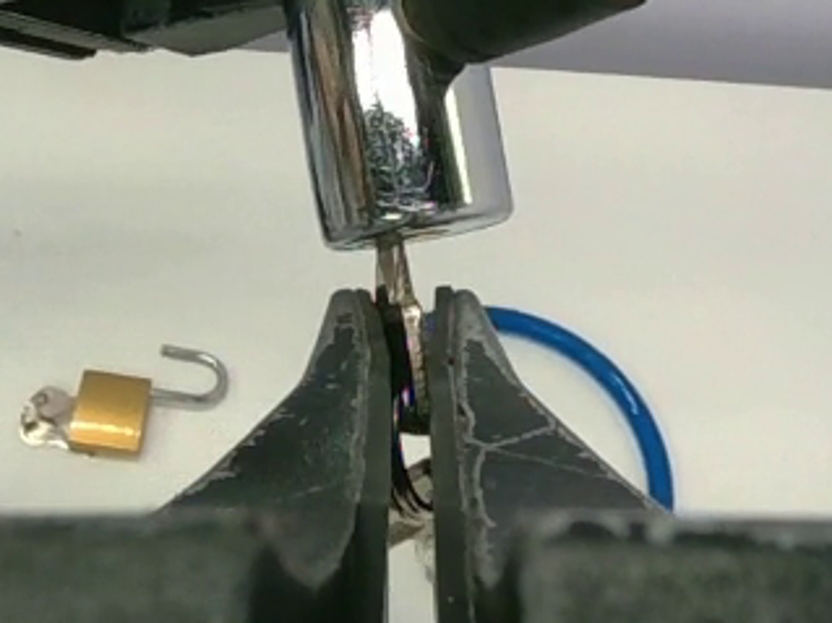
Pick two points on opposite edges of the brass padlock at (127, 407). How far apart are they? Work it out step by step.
True size ≈ 9.5 cm
Endpoints: (24, 440), (228, 376)
Apparent size = √((228 - 24)² + (440 - 376)²) = 214 px
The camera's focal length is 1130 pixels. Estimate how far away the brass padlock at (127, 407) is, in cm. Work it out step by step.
Distance from the camera = focal length · true size / apparent size = 1130 · 9.5 / 214 = 50.2 cm
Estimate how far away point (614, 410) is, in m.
0.583
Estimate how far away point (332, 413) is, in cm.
9.9
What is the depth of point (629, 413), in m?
0.579
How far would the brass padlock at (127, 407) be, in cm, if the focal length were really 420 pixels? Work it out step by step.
Distance from the camera = focal length · true size / apparent size = 420 · 9.5 / 214 = 18.6 cm
